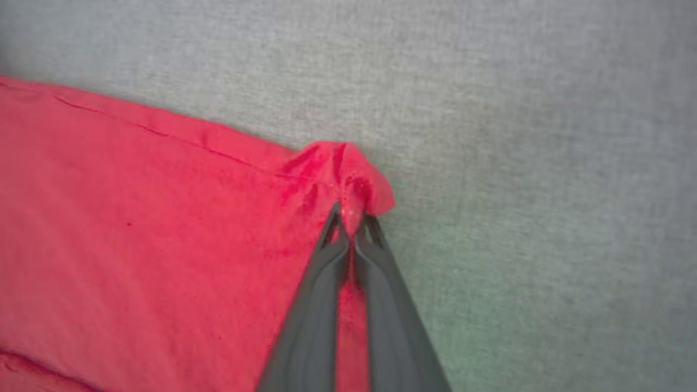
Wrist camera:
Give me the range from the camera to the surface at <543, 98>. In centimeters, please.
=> Looks like 9.9 centimeters.
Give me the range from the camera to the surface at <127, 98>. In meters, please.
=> About 0.134 meters.
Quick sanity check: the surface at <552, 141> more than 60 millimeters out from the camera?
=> Yes
